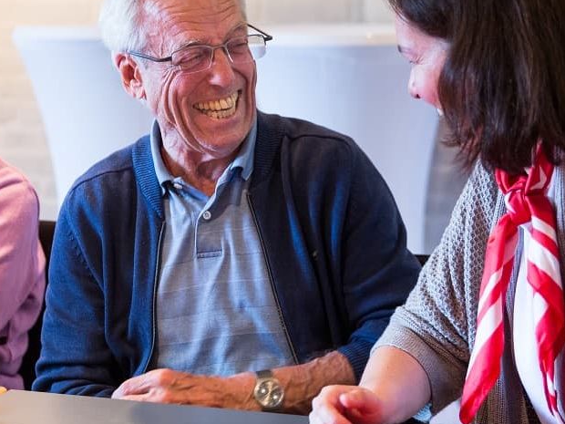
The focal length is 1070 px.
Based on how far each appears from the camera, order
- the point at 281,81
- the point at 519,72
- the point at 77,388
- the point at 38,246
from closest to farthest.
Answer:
1. the point at 519,72
2. the point at 77,388
3. the point at 38,246
4. the point at 281,81

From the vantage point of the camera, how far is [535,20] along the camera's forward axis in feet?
3.72

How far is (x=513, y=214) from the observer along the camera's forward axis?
1.28 meters

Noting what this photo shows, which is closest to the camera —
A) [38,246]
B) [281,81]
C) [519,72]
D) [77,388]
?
[519,72]

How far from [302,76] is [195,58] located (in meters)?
1.30

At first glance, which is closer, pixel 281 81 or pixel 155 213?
pixel 155 213

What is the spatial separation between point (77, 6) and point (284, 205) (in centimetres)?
273

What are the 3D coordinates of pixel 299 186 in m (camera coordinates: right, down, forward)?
(0.03, -0.04, 1.80)

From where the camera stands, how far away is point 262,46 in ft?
6.16

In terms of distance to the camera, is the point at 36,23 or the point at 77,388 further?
the point at 36,23

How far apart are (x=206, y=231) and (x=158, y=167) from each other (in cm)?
14

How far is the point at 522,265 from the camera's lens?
1.31 m

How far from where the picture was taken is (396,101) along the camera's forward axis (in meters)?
3.03

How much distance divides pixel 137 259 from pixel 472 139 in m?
0.72

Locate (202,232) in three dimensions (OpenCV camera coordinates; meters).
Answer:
(-0.13, 0.03, 1.77)

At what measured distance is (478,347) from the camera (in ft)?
4.32

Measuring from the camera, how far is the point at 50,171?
14.4ft

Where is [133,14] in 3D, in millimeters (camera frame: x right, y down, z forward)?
(-253, -335, 1811)

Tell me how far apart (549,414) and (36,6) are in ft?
11.3

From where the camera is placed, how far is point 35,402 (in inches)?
53.8

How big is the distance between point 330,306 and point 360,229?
0.45 ft

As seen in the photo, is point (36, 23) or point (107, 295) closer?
point (107, 295)

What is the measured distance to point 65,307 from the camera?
1773mm
